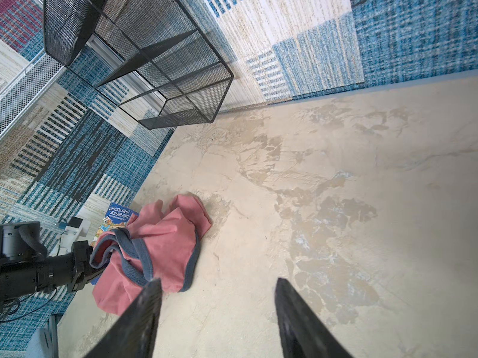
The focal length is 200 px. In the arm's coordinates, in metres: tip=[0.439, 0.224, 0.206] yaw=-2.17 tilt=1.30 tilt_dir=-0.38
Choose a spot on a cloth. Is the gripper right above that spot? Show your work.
Cloth: at (146, 250)
Where the gripper would land: (328, 337)
Gap right in the image ≈ -0.220 m
Gap up in the image ≈ 0.116 m
Image right, in the arm's axes = (cos(yaw), sin(yaw)) = (cos(-2.17), sin(-2.17)) = (-0.564, -0.826)
Image up, in the arm's axes = (-sin(yaw), cos(yaw)) = (0.826, -0.564)
Move = gap right × image right + gap up × image up = -0.220 × (-0.564, -0.826) + 0.116 × (0.826, -0.564) = (0.220, 0.116) m
Goal = tip + move = (0.439, 0.224) + (0.220, 0.116) = (0.659, 0.340) m
Length of the move = √(0.220² + 0.116²) = 0.249 m
Lined up (within 0.02 m)? 0.249 ≥ 0.02, so no
